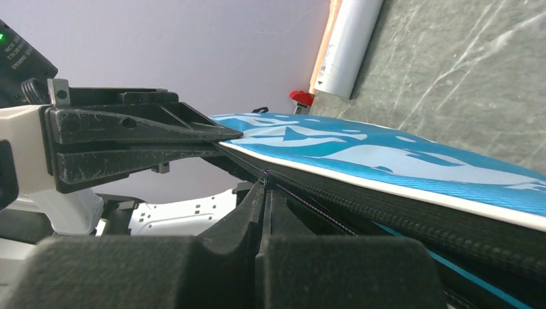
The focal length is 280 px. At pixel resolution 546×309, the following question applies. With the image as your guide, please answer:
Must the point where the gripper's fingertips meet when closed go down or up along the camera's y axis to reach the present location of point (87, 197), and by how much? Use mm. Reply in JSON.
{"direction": "down", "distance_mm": 48}

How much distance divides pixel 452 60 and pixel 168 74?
542mm

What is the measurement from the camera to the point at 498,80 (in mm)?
244

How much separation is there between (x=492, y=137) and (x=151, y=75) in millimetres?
615

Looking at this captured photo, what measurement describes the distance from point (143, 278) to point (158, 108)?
230mm

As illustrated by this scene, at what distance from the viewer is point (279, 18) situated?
0.613 m

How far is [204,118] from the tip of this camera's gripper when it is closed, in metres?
0.119

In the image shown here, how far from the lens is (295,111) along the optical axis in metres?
0.688

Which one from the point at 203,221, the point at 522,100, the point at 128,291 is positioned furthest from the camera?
the point at 203,221

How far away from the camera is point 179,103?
0.253m

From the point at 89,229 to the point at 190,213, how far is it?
16.1cm

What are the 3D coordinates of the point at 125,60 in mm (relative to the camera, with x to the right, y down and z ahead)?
(-323, -198, 589)

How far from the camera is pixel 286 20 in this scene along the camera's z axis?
0.617 metres

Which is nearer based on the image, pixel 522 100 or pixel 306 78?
pixel 522 100

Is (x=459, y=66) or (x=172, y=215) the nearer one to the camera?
(x=459, y=66)

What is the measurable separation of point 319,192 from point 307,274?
3.48 inches

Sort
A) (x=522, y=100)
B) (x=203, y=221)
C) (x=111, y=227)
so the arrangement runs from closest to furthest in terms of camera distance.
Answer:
(x=522, y=100), (x=203, y=221), (x=111, y=227)

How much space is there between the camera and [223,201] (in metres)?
0.435

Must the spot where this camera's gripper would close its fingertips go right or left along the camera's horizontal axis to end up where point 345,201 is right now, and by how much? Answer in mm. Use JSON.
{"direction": "right", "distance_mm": 32}

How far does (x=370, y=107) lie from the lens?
1.393 ft

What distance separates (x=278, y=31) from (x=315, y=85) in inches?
8.65

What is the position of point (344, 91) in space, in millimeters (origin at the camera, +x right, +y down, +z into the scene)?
(110, -103, 467)

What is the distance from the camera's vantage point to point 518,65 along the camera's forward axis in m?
0.231

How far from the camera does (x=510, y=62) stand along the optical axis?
0.238 metres

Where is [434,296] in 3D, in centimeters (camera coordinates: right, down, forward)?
(1.7, 1.5, 2.9)

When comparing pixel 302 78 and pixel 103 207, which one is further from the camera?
pixel 302 78

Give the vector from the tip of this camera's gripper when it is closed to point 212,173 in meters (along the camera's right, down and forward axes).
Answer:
(-0.165, 0.034, 0.583)
